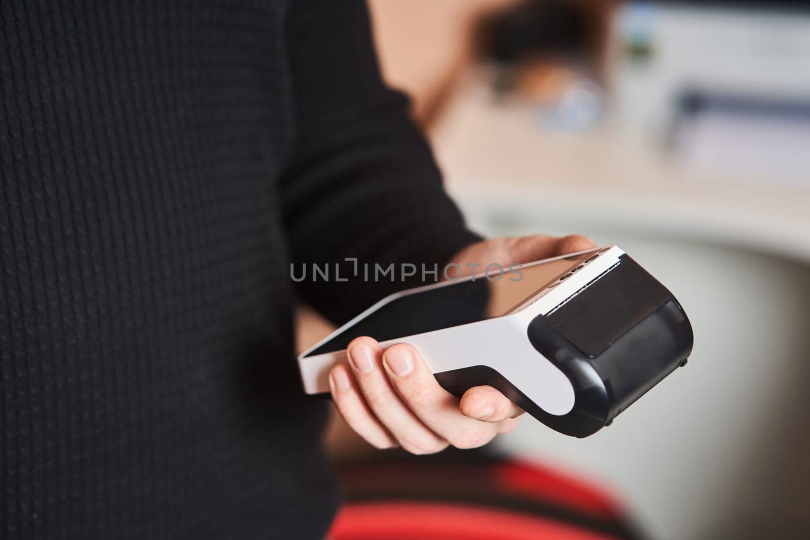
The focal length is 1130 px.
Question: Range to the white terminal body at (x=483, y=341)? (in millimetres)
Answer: 511 millimetres

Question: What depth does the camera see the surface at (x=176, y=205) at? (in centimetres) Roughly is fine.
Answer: 57 centimetres

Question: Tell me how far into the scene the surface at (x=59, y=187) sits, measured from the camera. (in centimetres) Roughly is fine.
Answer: 53 centimetres

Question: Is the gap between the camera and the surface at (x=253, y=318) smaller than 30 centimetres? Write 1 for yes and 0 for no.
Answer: 0

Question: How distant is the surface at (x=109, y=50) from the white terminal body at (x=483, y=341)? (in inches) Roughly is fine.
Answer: 9 inches

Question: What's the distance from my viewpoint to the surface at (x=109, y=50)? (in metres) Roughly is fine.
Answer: 0.55 metres

